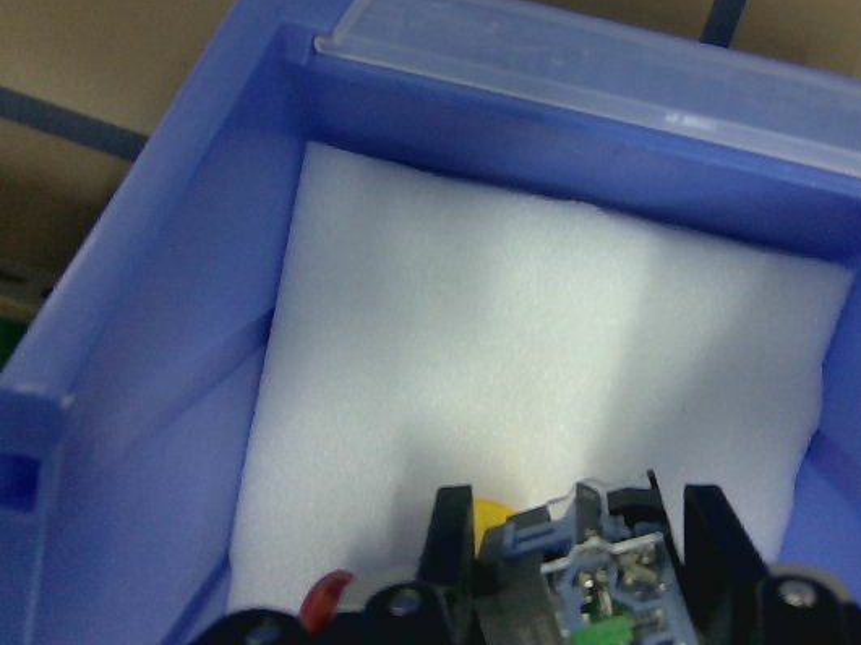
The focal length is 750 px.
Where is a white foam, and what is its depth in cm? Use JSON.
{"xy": [509, 344], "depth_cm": 23.4}
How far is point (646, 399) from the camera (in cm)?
23.8
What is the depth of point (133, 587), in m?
0.170
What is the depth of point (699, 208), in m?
0.222
